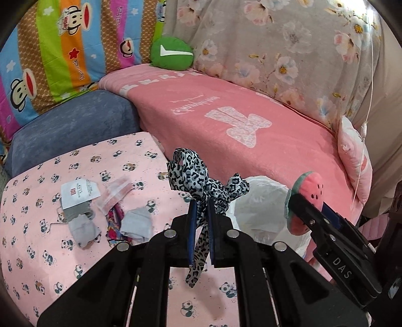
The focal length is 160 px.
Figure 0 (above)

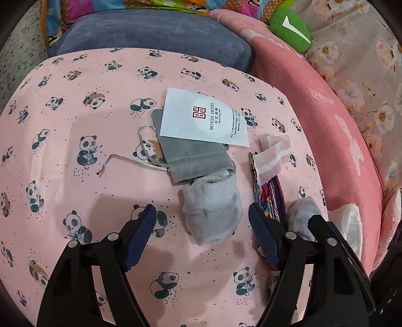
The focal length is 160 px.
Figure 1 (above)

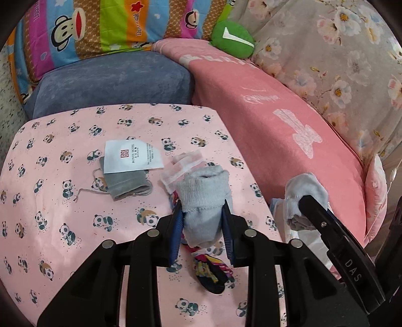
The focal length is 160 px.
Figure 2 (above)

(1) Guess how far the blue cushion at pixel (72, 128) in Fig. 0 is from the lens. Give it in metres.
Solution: 0.48 meters
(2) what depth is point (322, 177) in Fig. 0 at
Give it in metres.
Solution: 0.44 meters
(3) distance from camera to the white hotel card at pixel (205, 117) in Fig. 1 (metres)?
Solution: 0.18 meters
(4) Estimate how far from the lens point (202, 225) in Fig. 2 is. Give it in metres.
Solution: 0.10 meters
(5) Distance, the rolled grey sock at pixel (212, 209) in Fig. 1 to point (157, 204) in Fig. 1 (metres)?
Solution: 0.06 meters
